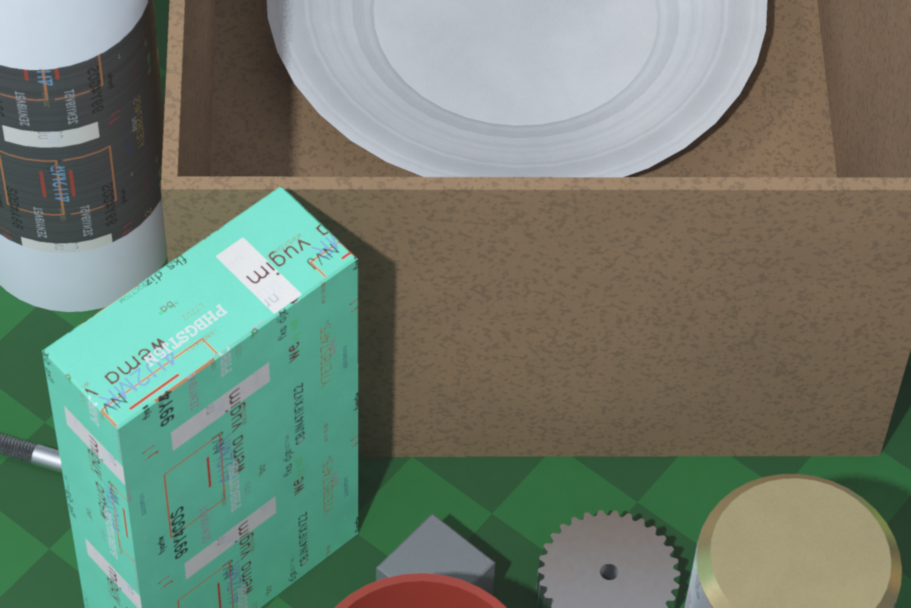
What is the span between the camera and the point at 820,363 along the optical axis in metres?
1.047

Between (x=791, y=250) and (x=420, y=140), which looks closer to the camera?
(x=791, y=250)

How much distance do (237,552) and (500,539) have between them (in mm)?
113

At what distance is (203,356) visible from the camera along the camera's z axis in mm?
905

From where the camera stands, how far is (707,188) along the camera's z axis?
958 mm

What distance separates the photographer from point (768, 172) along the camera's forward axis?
1.170 meters

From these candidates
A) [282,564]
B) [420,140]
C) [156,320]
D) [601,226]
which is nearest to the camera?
[156,320]

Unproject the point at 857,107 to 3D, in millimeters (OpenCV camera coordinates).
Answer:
(154, -75, 1120)

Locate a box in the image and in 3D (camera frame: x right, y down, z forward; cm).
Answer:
(214, 418), at (-7.7, 3.7, 93.2)

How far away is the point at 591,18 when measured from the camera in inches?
47.49

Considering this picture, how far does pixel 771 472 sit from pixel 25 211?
293 millimetres

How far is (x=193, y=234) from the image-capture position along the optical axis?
973 millimetres

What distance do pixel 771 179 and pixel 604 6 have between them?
10.47 inches

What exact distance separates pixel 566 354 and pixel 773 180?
11.7 centimetres

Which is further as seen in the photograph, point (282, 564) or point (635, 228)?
point (282, 564)

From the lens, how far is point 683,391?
3.480ft

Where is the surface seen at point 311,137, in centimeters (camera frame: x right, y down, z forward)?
(-5.8, -6.7, 117.3)

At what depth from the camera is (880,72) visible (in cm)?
107.1
